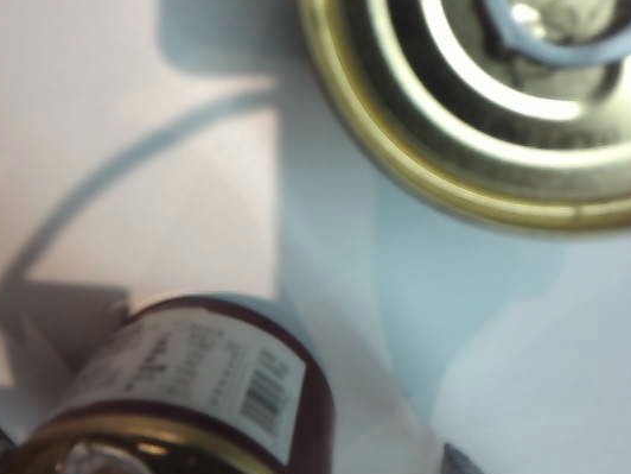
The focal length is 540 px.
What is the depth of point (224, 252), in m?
0.103
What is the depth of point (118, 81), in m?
0.093
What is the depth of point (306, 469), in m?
0.083
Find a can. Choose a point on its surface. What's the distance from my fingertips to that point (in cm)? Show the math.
Where the fingertips would meet: at (231, 453), depth ≈ 9.6 cm
Can: at (195, 422), depth ≈ 7.7 cm
Ahead = object depth - fingertip depth = 7.7 - 9.6 = -1.9 cm
Right of the fingertips ≈ -0.3 cm
Down from the fingertips ≈ -1.2 cm
Distance = √(ahead² + right² + down²) = √((-1.9)² + (-0.3)² + (-1.2)²) = 2.3 cm
